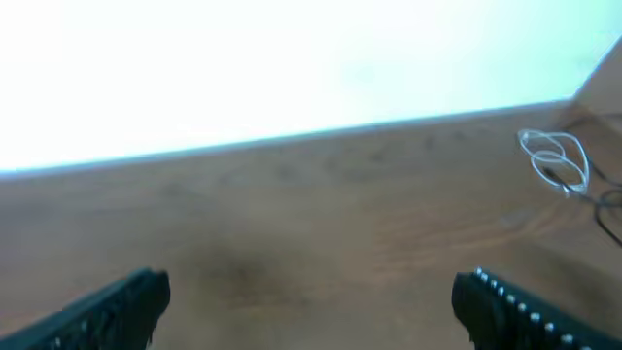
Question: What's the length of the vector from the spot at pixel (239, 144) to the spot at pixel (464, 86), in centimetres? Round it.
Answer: 53 cm.

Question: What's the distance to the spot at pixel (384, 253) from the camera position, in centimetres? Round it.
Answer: 49 cm.

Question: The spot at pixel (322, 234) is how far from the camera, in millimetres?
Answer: 505 mm.

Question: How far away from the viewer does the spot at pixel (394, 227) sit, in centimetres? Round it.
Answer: 53 cm.

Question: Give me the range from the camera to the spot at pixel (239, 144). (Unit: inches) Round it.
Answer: 25 in.

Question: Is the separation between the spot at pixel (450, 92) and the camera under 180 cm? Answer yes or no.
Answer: Yes.

